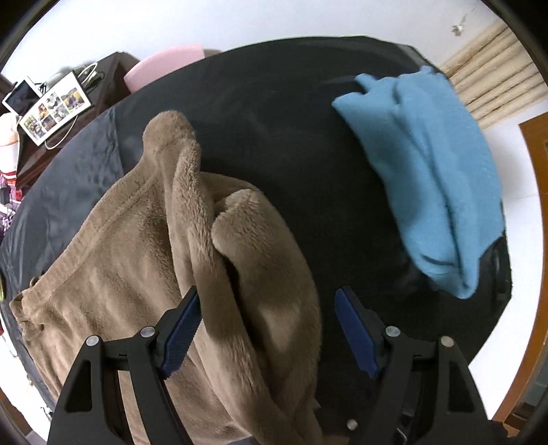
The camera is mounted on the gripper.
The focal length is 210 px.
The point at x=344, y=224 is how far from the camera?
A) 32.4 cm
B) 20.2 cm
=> B) 20.2 cm
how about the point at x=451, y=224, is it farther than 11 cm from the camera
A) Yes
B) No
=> A) Yes
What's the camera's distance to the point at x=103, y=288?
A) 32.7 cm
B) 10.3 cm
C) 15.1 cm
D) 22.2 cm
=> C) 15.1 cm
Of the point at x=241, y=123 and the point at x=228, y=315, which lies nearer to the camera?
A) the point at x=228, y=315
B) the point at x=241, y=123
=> A) the point at x=228, y=315
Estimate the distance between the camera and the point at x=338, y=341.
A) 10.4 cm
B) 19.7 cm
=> B) 19.7 cm
